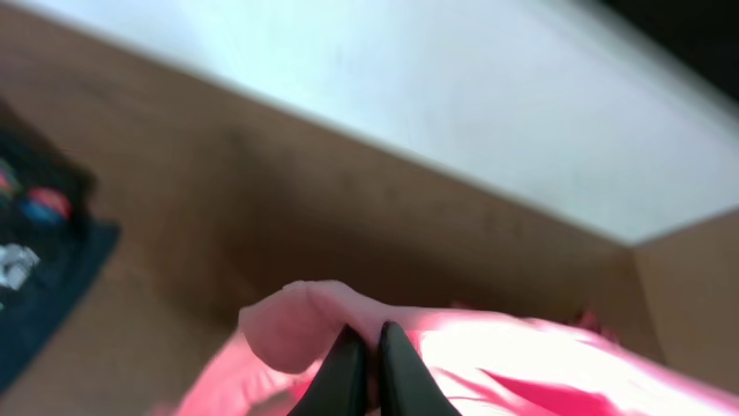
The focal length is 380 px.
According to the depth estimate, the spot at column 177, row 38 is 57.0 centimetres from the camera.
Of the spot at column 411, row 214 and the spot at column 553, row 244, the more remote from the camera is the spot at column 553, row 244.
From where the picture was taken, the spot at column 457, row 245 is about 72.4 centimetres away.
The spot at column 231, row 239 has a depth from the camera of 52.5 centimetres.
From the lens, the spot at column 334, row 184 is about 64.8 centimetres away.
